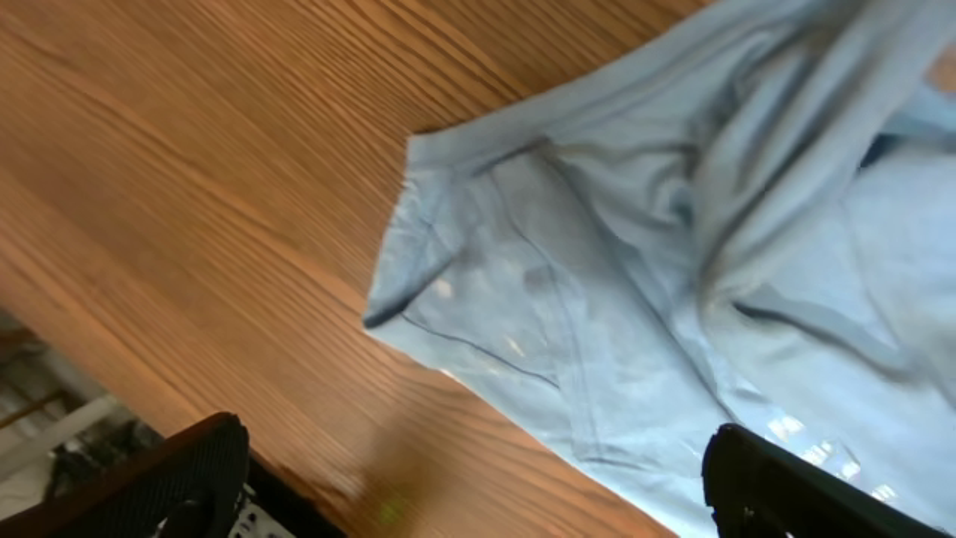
Along the approach direction, how far is the shirt at x=643, y=256 past the fingertips (m)? Round it.
~0.15 m
Which way is the shirt at x=643, y=256 from the gripper, left or right?
right
